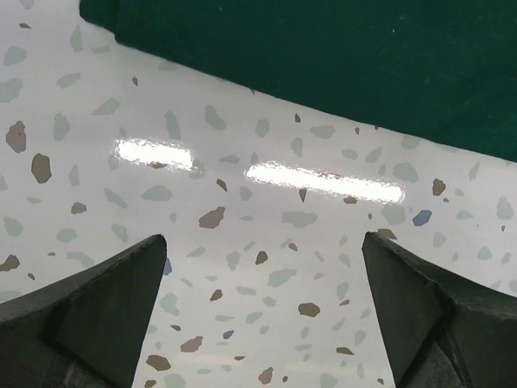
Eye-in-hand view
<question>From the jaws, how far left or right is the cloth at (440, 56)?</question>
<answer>11.1 centimeters right</answer>
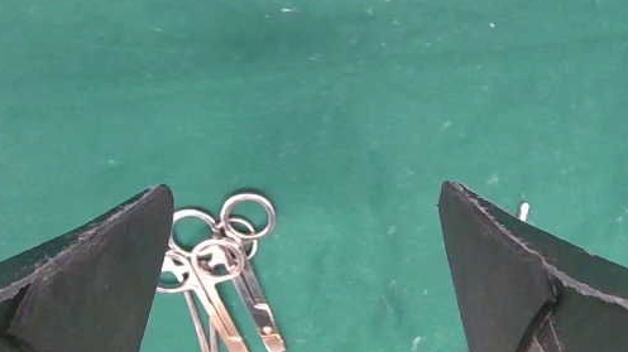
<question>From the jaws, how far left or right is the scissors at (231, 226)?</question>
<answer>4.5 centimeters left</answer>
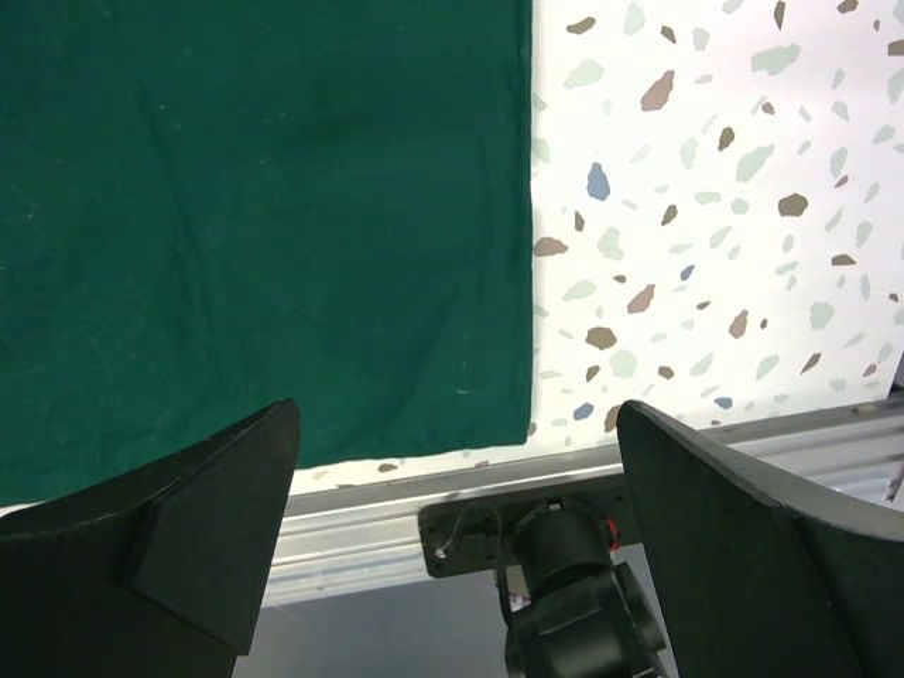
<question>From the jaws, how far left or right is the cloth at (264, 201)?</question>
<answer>10.1 centimeters left</answer>
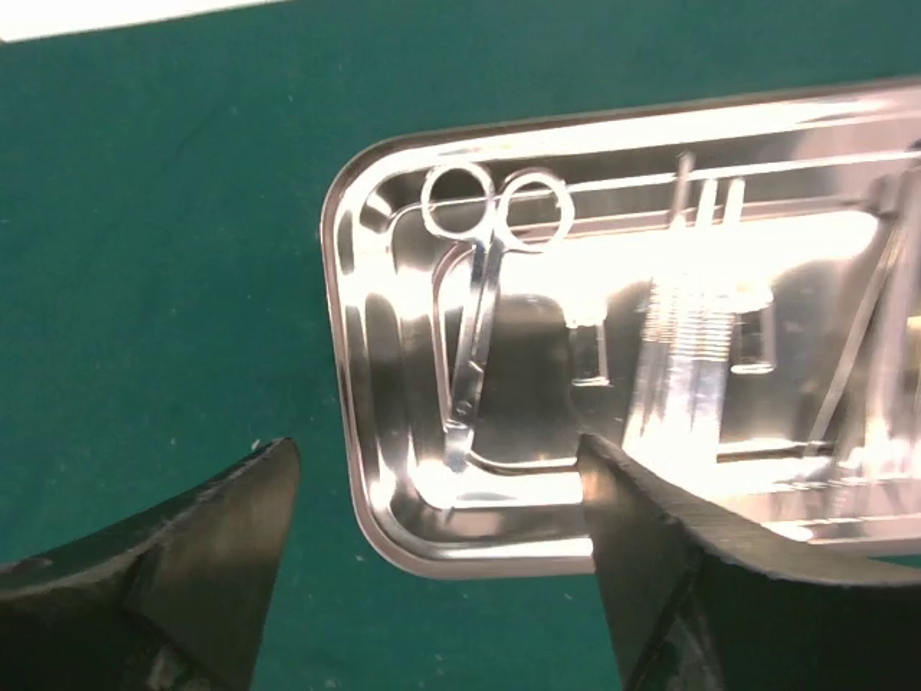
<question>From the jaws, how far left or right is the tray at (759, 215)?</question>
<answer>11.4 centimeters right</answer>
